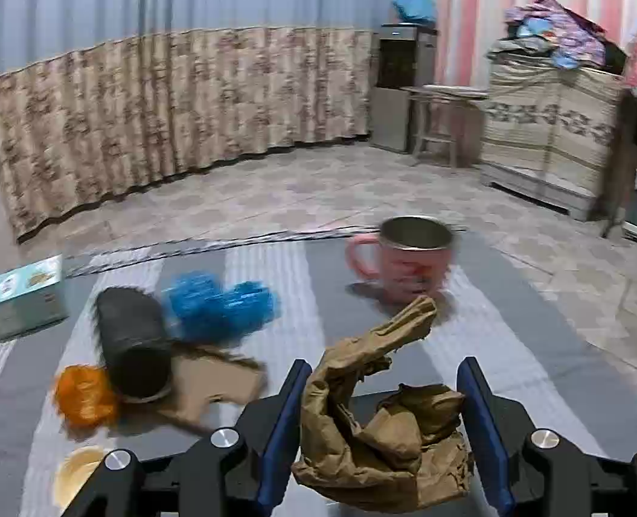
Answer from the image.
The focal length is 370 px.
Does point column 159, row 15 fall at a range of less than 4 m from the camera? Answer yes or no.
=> yes
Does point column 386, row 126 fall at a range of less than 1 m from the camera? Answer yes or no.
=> no
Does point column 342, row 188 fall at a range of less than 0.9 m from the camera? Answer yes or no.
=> no
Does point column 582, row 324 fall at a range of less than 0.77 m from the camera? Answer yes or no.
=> no
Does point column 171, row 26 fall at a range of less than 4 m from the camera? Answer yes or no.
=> yes
